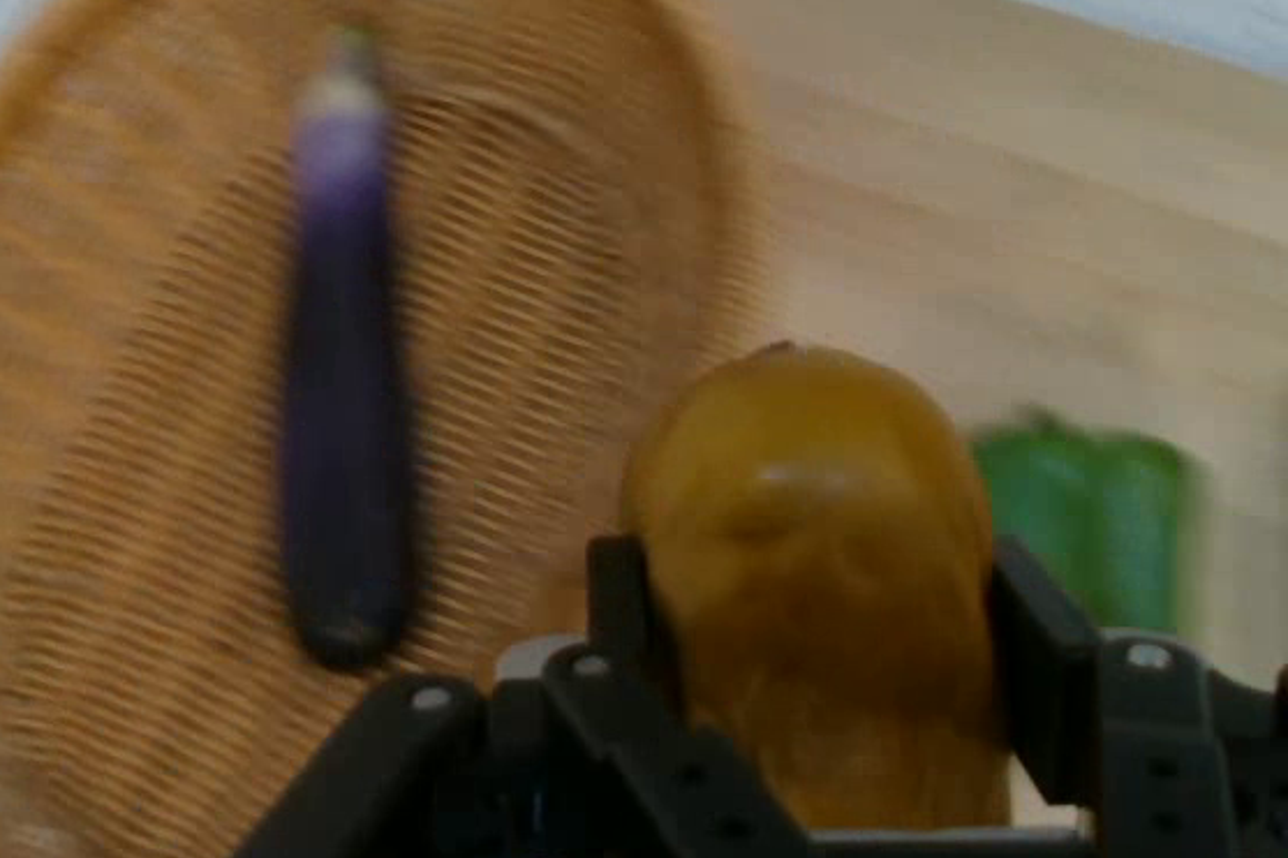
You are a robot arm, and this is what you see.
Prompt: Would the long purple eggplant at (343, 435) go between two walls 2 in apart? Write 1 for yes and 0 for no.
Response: 1

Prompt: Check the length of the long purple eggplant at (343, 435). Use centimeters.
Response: Estimated 18.8 cm.

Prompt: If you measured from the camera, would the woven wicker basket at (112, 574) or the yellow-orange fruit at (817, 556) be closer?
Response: The yellow-orange fruit sits closer.

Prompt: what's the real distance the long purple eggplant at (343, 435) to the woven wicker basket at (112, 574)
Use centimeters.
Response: It comes to 9.6 cm.

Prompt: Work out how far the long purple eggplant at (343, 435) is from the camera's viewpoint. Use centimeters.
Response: About 40.6 cm.

